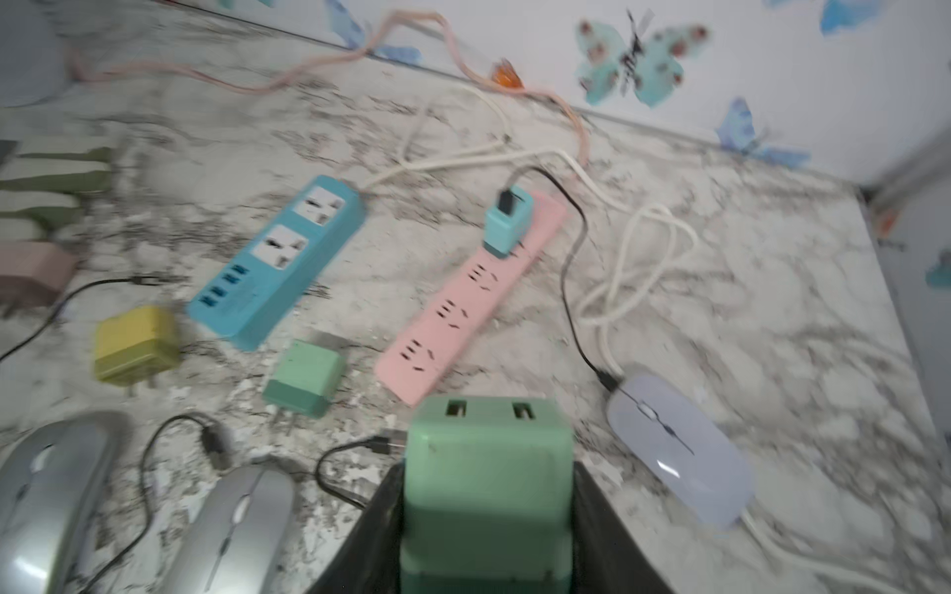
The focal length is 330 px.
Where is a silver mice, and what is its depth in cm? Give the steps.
Pixel: (659, 423)
Edge pixels: (653, 471), (707, 417)
Size in pixels = √((707 - 653)² + (471 - 417)²) = 76 px
Physical size ≈ 5.6 cm
Depth = focal length · physical size / size in pixels = 330 · 5.6 / 76 = 24.3 cm
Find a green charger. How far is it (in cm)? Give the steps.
Pixel: (490, 450)
Edge pixels: (403, 494), (571, 496)
Size in pixels = √((571 - 403)² + (496 - 494)²) = 168 px
Physical size ≈ 3.8 cm
Depth = focal length · physical size / size in pixels = 330 · 3.8 / 168 = 7.5 cm
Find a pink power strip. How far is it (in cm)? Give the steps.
Pixel: (427, 347)
Edge pixels: (452, 277), (493, 311)
Size in pixels = √((493 - 452)² + (311 - 277)²) = 53 px
Physical size ≈ 4.4 cm
Depth = focal length · physical size / size in pixels = 330 · 4.4 / 53 = 27.4 cm
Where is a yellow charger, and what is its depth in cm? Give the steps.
Pixel: (136, 339)
Edge pixels: (121, 314), (146, 378)
Size in pixels = √((146 - 121)² + (378 - 314)²) = 69 px
Physical size ≈ 4.9 cm
Depth = focal length · physical size / size in pixels = 330 · 4.9 / 69 = 23.4 cm
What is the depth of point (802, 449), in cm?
27.7
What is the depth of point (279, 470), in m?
0.229
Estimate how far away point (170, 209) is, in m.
0.324
